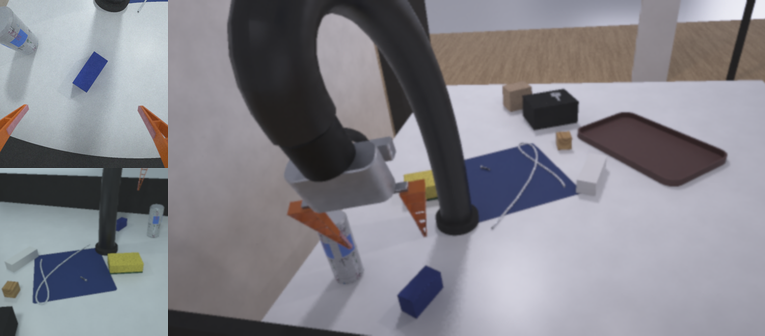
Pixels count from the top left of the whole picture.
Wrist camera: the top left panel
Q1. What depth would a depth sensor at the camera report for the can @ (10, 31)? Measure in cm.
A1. 15.5 cm

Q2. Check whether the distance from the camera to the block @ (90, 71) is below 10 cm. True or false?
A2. False

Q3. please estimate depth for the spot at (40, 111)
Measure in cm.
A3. 28.2 cm

